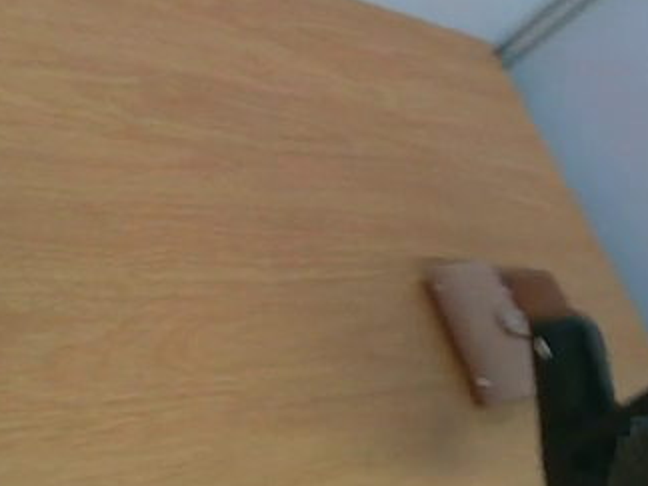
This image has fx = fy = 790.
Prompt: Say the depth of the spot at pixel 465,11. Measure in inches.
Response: approximately 34.3in

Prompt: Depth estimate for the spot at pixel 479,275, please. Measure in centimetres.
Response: approximately 62.6cm

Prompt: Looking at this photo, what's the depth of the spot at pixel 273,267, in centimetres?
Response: approximately 50.6cm

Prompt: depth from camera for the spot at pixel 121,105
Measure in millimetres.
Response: approximately 489mm

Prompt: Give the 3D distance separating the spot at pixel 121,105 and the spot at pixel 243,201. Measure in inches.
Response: approximately 4.0in

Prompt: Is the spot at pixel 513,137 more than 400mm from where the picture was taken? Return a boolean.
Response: true

